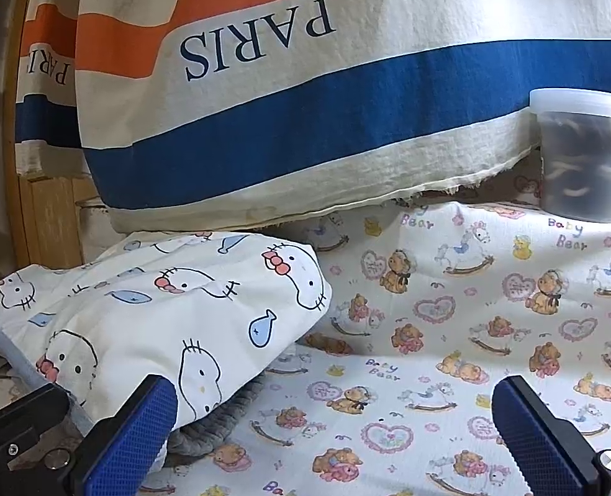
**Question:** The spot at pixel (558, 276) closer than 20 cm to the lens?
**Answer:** No.

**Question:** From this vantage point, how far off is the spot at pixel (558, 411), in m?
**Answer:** Around 0.236 m.

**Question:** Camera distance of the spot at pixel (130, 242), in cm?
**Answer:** Around 34.3 cm.

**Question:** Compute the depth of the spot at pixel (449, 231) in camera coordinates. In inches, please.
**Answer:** Around 11.6 in.

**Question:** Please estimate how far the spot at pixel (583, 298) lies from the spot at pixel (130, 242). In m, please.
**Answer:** Around 0.409 m.

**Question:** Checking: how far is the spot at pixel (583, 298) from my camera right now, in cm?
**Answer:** Around 25.0 cm.

